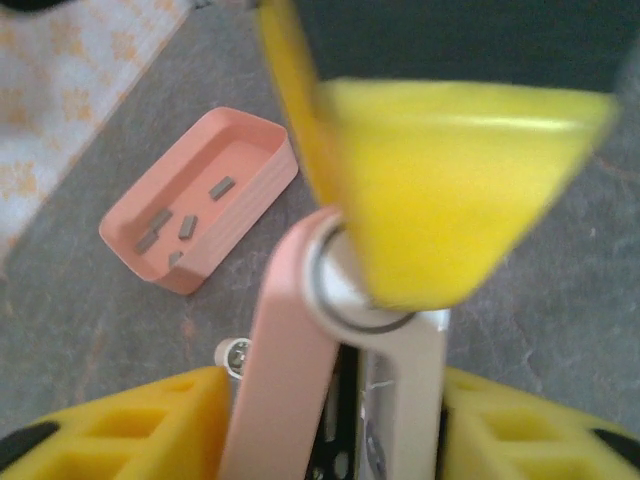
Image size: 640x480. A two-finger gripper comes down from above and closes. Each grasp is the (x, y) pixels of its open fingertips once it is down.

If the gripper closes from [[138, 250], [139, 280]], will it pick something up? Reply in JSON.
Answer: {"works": false, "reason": "finger_hits_object"}

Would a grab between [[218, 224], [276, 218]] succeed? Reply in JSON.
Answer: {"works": true}

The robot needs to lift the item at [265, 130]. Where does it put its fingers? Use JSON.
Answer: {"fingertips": [[125, 280], [152, 250]]}

